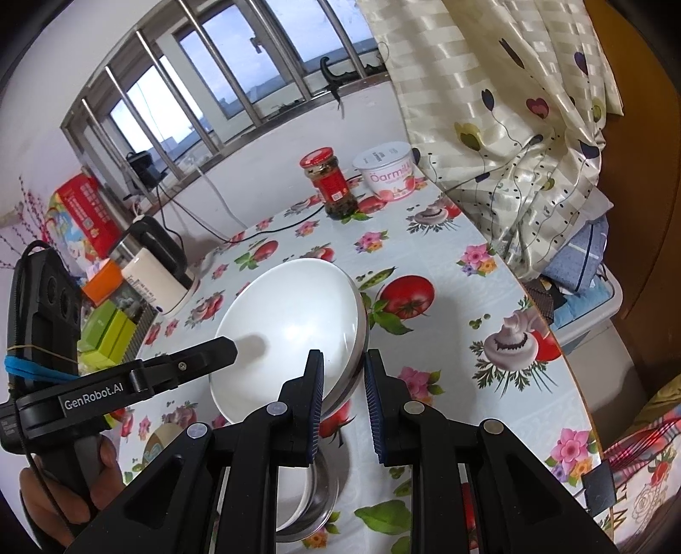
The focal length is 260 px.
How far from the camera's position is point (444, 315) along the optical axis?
27.4 centimetres

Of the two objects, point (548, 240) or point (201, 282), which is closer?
point (548, 240)

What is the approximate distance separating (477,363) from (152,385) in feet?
0.84

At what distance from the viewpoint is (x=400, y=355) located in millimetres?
267

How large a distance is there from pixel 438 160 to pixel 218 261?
1.957ft

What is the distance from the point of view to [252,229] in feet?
2.16

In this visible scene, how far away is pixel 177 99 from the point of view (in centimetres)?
44.5

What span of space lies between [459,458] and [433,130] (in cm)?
58.7

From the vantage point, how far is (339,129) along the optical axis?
550 millimetres

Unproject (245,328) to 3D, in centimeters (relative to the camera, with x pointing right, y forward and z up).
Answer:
(-7.0, 18.3, -2.8)

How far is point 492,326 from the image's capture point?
23.8cm

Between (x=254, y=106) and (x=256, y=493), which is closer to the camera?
(x=256, y=493)

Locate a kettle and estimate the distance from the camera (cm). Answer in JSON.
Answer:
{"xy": [158, 269], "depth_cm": 50.1}

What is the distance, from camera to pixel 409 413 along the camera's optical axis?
0.08m

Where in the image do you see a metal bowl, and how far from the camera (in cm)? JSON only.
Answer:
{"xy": [319, 507], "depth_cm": 15.9}

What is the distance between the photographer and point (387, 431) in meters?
0.07

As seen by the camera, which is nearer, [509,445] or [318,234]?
[509,445]

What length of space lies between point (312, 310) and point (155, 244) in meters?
0.52

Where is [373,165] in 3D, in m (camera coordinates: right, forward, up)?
(0.059, 0.419, 0.217)
